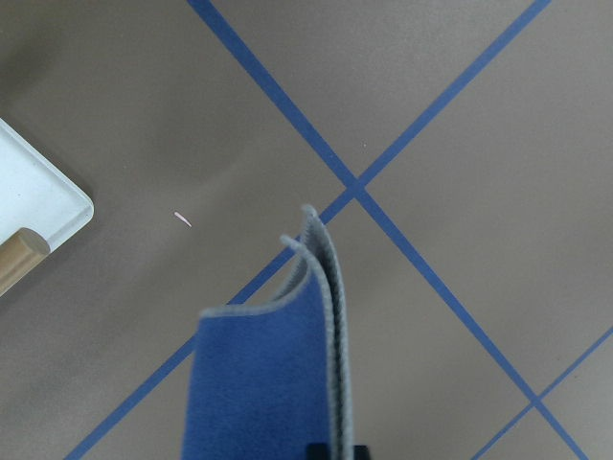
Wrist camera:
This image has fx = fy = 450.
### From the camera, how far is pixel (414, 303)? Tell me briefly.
Looks like 40.7cm.

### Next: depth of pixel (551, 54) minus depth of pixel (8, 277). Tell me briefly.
by 17.2cm

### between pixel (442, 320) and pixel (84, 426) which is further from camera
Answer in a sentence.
Pixel (442, 320) is the more distant one.

